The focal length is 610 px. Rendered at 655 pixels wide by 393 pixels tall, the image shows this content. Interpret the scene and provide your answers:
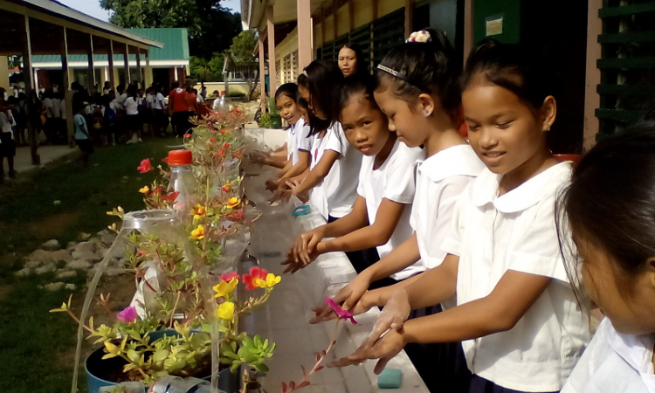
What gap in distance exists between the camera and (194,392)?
0.90m

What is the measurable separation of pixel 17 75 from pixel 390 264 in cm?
2997

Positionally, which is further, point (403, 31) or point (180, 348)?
point (403, 31)

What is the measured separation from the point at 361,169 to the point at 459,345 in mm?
915

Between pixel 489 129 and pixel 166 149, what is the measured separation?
1225 cm

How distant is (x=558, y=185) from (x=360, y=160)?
1.67 meters

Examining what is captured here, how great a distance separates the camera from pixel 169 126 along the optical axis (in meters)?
19.5

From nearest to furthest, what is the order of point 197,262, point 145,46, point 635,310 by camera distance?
point 635,310 < point 197,262 < point 145,46

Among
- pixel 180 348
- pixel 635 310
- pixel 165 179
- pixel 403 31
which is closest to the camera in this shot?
pixel 635 310

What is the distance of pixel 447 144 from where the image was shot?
1.67 meters

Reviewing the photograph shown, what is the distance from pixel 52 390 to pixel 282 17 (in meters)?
11.0

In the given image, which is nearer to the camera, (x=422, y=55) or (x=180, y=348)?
(x=180, y=348)

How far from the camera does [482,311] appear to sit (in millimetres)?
1191

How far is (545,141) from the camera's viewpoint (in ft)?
4.24

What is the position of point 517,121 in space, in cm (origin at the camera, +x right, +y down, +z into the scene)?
(39, -15, 126)

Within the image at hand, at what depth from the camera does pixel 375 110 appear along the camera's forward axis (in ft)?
6.66

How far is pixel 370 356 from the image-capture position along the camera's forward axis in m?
1.13

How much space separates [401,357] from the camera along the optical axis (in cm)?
140

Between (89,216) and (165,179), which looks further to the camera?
(89,216)

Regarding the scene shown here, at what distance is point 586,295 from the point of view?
1251 mm

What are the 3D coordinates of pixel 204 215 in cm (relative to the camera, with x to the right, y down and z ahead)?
(-33, 5, 162)

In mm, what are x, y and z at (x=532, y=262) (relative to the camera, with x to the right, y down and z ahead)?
(396, 128, 1181)

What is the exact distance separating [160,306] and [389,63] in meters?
0.94
